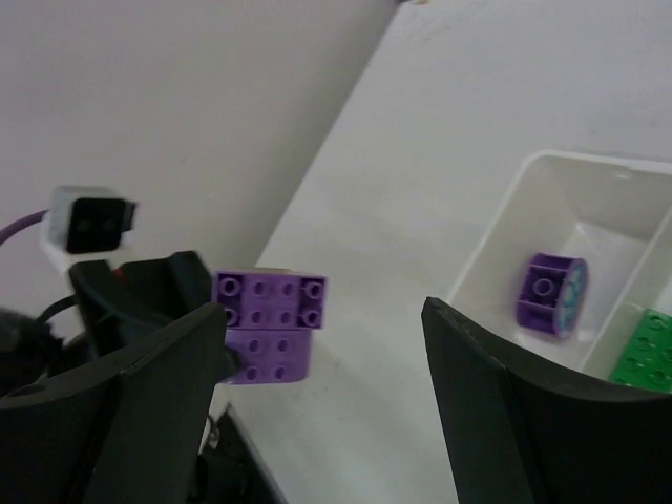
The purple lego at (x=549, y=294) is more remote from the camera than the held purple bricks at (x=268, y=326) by 7.1 centimetres.
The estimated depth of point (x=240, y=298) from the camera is 22.6 centimetres.
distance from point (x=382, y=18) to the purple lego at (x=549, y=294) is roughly 65.7 centimetres
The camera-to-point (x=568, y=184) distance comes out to 30.7 centimetres.
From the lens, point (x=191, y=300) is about 29.7 centimetres away.
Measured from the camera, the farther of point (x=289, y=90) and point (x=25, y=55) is point (x=289, y=90).
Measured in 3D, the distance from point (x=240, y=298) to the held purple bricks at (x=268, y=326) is 2.2 centimetres.
